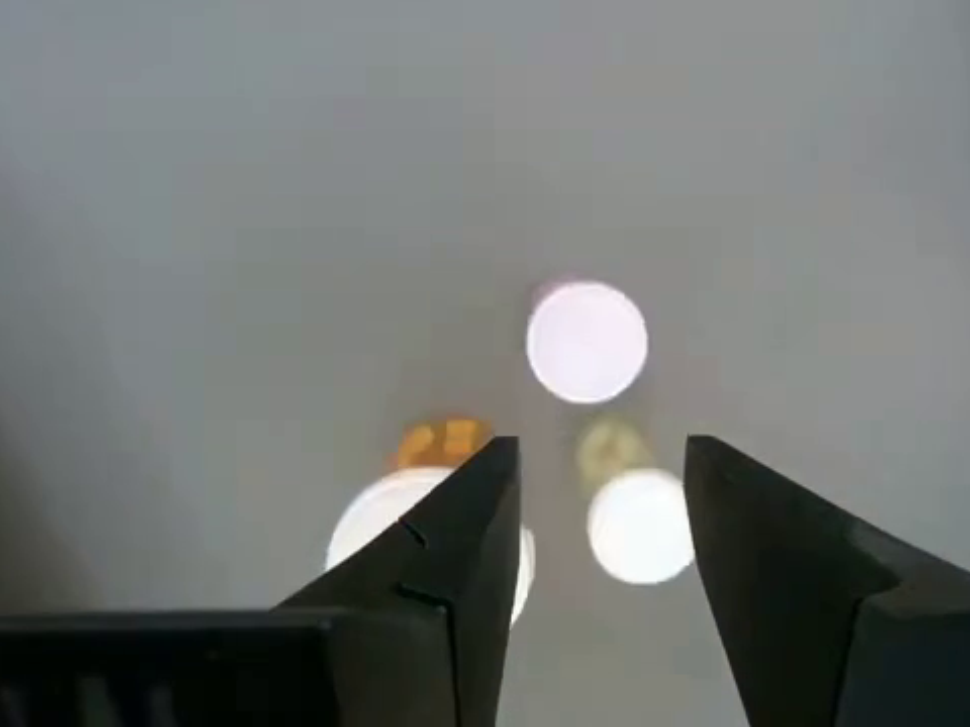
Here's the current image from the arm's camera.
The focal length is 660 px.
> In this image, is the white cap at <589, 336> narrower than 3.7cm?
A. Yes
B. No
A.
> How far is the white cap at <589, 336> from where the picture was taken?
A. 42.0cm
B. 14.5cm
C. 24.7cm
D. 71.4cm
B.
